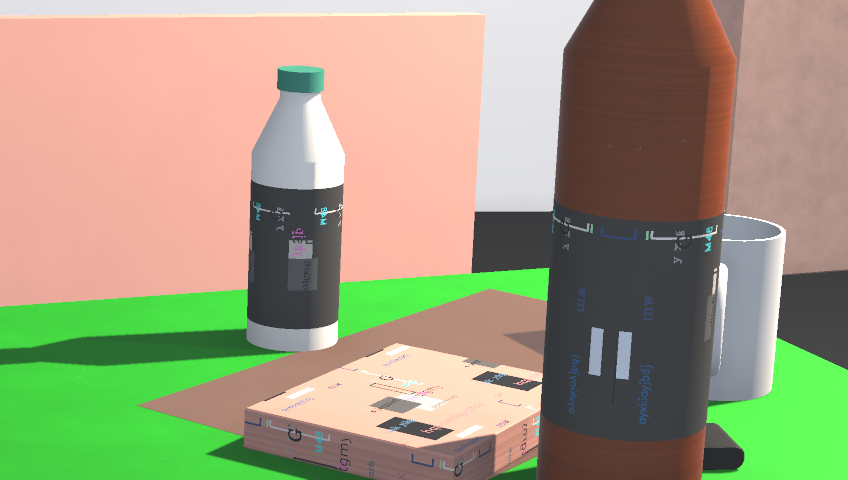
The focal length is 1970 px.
(1) Let me know whether pixel (319, 120) is farther from the camera than 1.8 m.
Solution: No
(2) Work out which of pixel (532, 362) and the box at pixel (404, 417) is closer to the camera. Tell me briefly.
Solution: the box at pixel (404, 417)
(3) What distance separates the bottle at pixel (295, 220) from the camera? (Unit: m) Round it. Tell me briefly.
Solution: Looks like 1.2 m.
